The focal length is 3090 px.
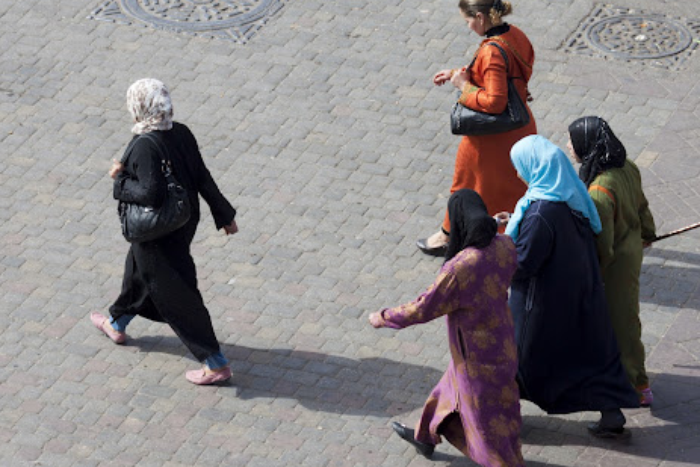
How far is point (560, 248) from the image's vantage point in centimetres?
1515

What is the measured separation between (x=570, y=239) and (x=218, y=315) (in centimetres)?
374

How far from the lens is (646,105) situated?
889 inches

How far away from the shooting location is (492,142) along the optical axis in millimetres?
18465

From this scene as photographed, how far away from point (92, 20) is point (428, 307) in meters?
10.7

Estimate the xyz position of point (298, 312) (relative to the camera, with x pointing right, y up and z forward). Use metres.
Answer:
(-0.31, -0.47, 18.42)

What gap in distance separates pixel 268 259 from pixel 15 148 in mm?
2995

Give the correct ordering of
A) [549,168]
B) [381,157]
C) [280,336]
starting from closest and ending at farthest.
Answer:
1. [549,168]
2. [280,336]
3. [381,157]

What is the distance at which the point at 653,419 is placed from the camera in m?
16.6

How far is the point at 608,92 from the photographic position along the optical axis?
75.1 ft

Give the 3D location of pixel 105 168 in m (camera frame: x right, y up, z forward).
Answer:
(-1.67, 0.44, 21.13)

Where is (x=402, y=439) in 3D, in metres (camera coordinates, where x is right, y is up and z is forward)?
(0.28, -1.09, 16.33)

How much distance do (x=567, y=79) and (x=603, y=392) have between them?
7.72 m

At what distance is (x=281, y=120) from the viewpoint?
22281 mm

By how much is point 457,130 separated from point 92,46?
247 inches

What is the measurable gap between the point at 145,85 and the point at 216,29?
8.42m

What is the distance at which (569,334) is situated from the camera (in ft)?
51.1

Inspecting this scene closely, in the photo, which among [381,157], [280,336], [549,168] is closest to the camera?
[549,168]

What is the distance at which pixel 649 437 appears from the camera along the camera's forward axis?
16310 mm

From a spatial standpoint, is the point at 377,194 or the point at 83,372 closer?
the point at 83,372

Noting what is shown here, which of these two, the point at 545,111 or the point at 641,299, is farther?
the point at 545,111

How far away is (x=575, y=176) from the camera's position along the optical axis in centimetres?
1528
